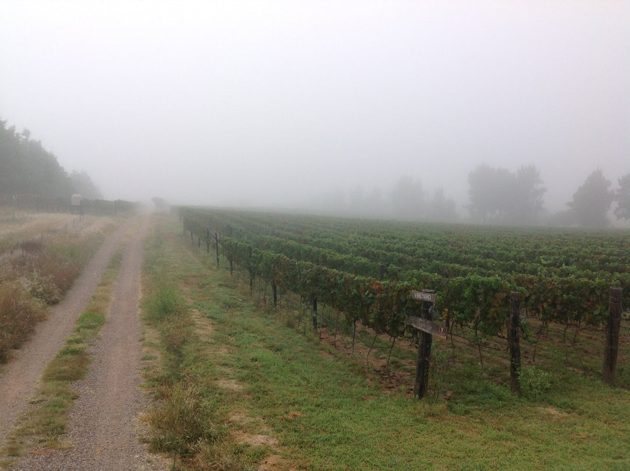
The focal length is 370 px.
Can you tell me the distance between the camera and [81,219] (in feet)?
142

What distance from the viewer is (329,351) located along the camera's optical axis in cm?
1157

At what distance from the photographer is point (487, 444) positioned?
6.15 metres

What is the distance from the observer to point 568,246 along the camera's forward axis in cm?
2659

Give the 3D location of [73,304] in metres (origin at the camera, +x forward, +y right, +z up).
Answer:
(15.27, -9.99, -2.85)

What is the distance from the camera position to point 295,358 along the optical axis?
35.3ft

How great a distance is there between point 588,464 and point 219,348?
887cm

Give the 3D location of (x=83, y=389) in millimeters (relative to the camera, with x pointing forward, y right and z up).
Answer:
(8258, -5194, -3449)

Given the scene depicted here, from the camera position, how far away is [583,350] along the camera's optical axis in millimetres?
11164

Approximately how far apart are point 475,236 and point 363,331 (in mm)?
25290

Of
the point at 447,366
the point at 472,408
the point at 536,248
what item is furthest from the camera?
the point at 536,248

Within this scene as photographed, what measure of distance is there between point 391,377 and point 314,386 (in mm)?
2199

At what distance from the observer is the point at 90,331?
11.9 m

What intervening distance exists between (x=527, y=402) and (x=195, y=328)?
9767mm

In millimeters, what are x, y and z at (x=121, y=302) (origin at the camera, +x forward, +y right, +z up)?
(15914, -8347, -2896)

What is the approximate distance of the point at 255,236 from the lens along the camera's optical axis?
26.7 metres

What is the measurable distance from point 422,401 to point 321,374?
8.95ft

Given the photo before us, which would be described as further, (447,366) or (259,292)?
(259,292)

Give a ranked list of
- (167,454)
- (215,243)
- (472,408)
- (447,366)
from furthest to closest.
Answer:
(215,243), (447,366), (472,408), (167,454)

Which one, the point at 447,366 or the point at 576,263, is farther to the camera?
the point at 576,263

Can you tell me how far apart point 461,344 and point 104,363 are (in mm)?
10678

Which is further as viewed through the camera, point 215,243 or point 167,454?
point 215,243

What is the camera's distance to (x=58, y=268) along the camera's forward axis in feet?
59.6
